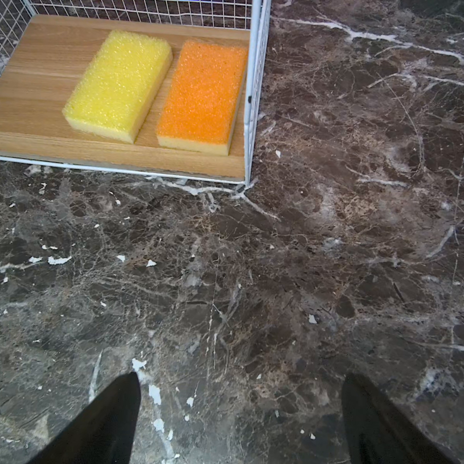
If the robot turns its camera a little to the right, does the yellow sponge at pixel (106,109) move toward the middle of the view?
A) yes
B) no
B) no
Working up from the photo's lower edge, would the orange sponge at pixel (199,113) be met later than the marble?
A) no
B) yes
B) yes
Pulling the yellow sponge at pixel (106,109) toward the side edge of the photo it's closest to: left or right?
A) left
B) right
A) left
With the camera's rightward direction counted as positive, is the sideways correction the gripper needs to line up with the marble positive or negative?
A) negative
B) positive
B) positive
If a plate must go to the left of both the orange sponge at pixel (199,113) and the marble in the image, which one must it go beside, the orange sponge at pixel (199,113) or the marble?
A) the orange sponge
B) the marble
A) the orange sponge
